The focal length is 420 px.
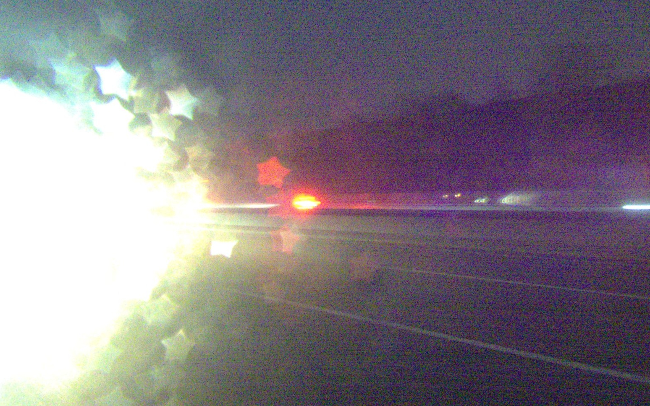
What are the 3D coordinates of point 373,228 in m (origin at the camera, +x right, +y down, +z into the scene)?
(1.82, 0.94, 15.76)

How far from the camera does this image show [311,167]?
186 feet

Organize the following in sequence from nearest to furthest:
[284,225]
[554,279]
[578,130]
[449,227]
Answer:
[554,279] → [449,227] → [284,225] → [578,130]

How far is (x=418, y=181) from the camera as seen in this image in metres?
45.5

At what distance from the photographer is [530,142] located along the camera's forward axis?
134 feet

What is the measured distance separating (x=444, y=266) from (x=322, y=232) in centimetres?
815

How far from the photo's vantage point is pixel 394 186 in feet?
151

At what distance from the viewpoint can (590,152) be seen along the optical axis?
35.3 m

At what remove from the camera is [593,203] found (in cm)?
3164

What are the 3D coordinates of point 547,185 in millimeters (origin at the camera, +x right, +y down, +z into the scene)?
(18839, -1476, 36410)

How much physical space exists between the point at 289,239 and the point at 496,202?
2412cm

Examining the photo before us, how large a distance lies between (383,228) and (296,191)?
4183cm

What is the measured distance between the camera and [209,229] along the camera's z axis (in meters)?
22.4

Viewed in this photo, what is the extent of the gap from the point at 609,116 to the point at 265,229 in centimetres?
3541

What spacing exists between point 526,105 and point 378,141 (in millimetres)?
16435

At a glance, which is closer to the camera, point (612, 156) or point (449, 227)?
point (449, 227)

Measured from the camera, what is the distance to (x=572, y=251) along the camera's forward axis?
38.2 feet

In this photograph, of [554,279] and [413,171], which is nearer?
[554,279]

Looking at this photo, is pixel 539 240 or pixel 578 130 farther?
pixel 578 130

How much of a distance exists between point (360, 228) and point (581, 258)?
7.26 meters

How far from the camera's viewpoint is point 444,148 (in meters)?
43.3

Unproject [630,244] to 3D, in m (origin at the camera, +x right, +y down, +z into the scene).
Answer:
(7.71, 1.01, 10.96)

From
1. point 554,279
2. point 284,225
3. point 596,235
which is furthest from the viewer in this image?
point 284,225
